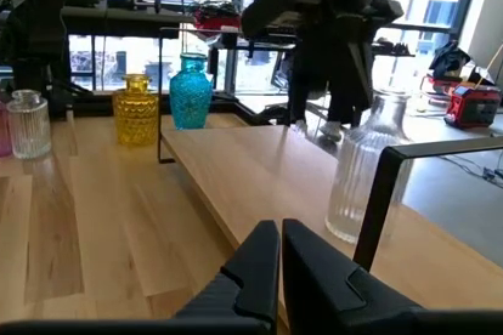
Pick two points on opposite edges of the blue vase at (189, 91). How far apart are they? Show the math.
Actual size ≈ 6.7 cm
Edge pixels: (170, 91), (212, 91)
Apparent size = 212 − 170 = 42 px
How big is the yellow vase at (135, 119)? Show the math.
Actual size ≈ 11.2 cm
Edge pixels: (135, 74), (135, 145)
Apparent size = 145 − 74 = 71 px
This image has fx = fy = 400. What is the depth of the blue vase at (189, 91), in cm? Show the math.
Depth = focal length × actual size / apparent size = 400 × 6.7 / 42 = 63.8 cm
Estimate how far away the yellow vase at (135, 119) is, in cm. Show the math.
Depth = focal length × actual size / apparent size = 400 × 11.2 / 71 = 63.1 cm
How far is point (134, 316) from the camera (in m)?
0.299
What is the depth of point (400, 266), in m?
0.314
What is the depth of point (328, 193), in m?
0.420
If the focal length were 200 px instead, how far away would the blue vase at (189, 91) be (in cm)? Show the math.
Depth = focal length × actual size / apparent size = 200 × 6.7 / 42 = 31.9 cm
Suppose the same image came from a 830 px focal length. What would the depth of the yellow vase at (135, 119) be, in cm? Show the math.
Depth = focal length × actual size / apparent size = 830 × 11.2 / 71 = 130.9 cm
